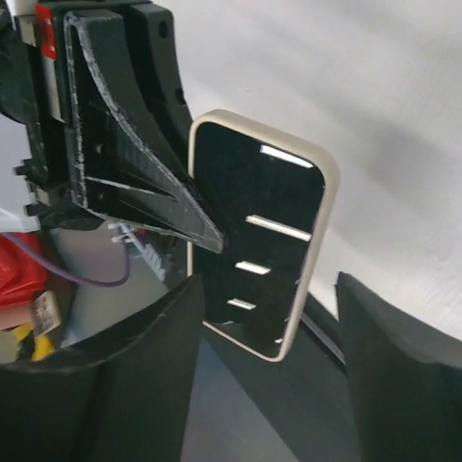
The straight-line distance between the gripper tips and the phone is 4.6 centimetres.
